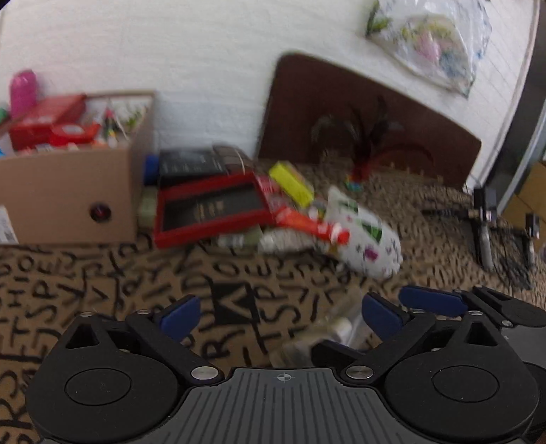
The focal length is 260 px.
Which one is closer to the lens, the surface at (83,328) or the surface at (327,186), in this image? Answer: surface at (83,328)
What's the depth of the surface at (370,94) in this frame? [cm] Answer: 55
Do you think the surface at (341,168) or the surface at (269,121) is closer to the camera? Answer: surface at (269,121)
